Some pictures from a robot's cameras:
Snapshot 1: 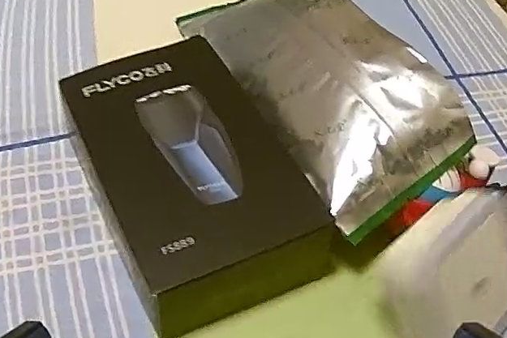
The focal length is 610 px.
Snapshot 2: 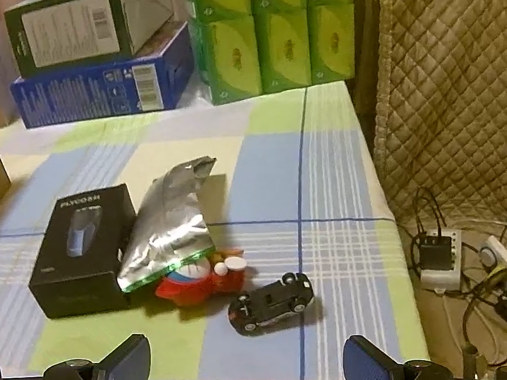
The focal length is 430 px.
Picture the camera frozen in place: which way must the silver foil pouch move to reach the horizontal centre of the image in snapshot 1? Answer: left
